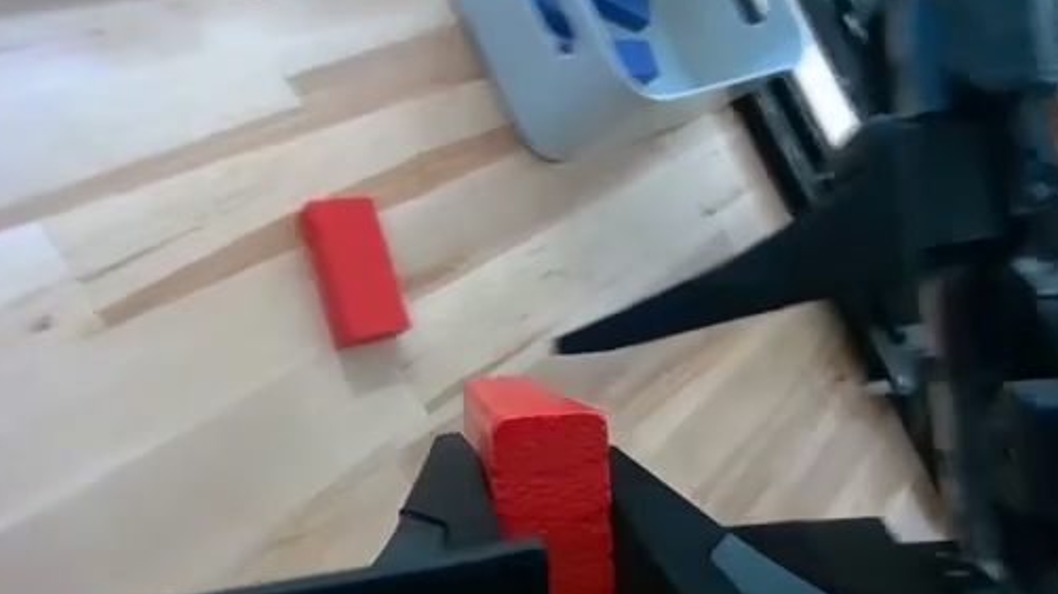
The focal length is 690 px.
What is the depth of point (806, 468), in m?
0.451
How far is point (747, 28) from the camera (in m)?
0.436
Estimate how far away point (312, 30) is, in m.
0.310
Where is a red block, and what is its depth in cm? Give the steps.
Position in the image: (336, 222)
Edges: (331, 198), (374, 339)
Span in pixels = √((374 − 331)² + (339 − 198)²) = 147 px
Real span ≈ 6.1 cm
Distance from the camera = focal length × real span / span in pixels = 690 × 6.1 / 147 = 28.6 cm
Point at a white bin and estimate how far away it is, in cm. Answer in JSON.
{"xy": [580, 106], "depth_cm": 33.6}
